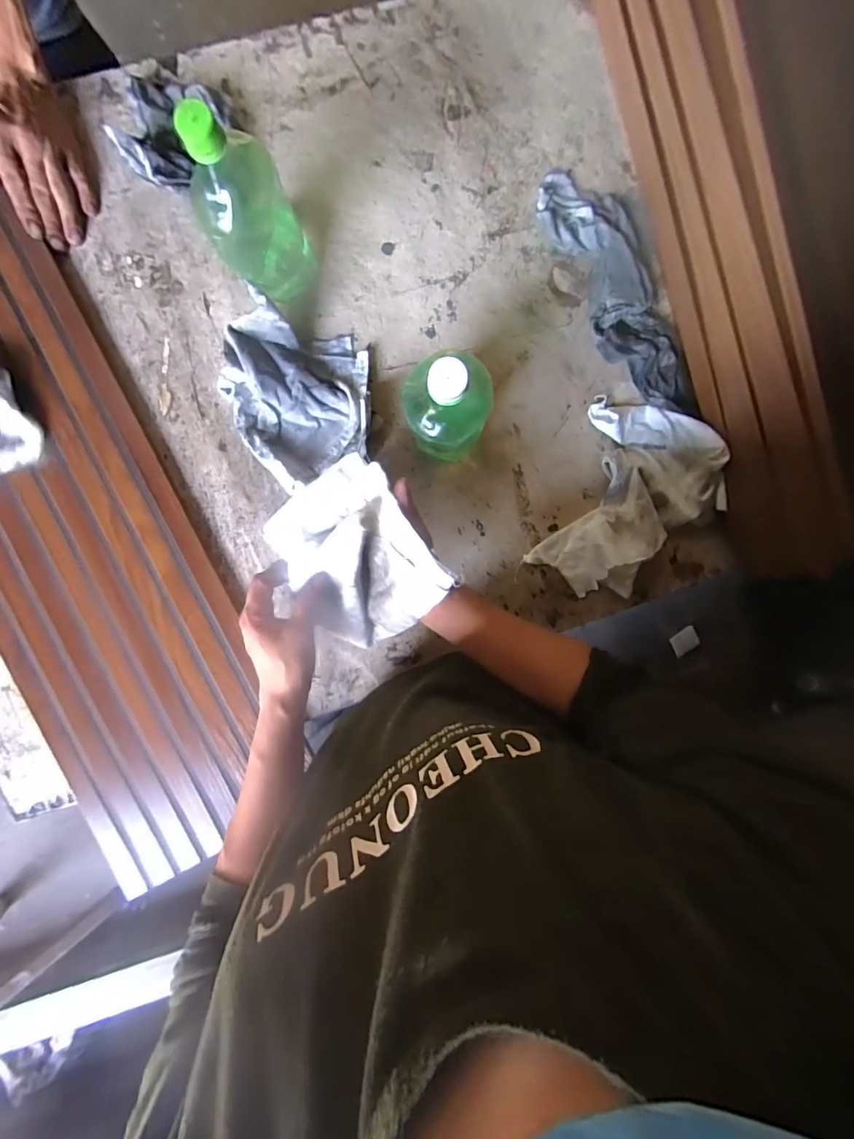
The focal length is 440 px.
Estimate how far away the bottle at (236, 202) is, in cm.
42.0
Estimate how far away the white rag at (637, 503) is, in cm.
51.3
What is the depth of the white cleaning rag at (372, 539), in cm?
40.3
